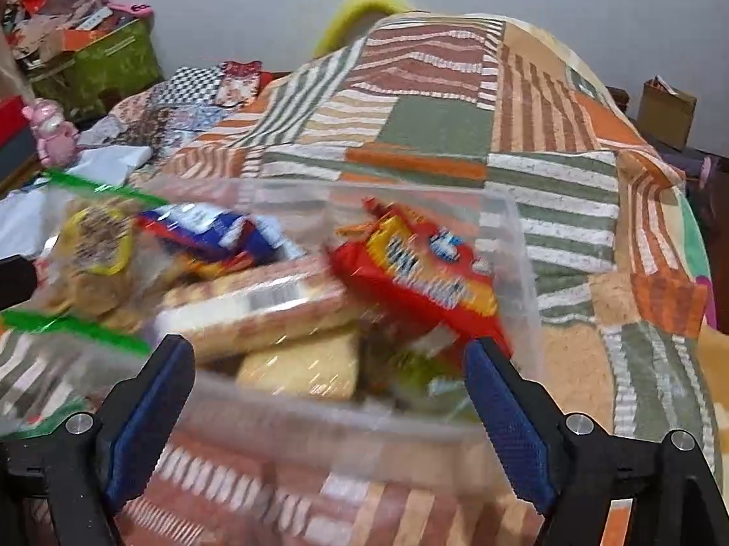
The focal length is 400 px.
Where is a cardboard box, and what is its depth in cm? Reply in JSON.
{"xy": [656, 116], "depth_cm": 93.0}
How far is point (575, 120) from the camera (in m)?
0.386
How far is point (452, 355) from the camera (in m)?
0.150
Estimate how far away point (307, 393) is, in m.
0.173
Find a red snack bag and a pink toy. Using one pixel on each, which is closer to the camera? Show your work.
Red snack bag: pixel (404, 262), depth ~ 15.9 cm
Pink toy: pixel (55, 133), depth ~ 85.7 cm
Compare the depths: 15.9 < 85.7
Closer: red snack bag
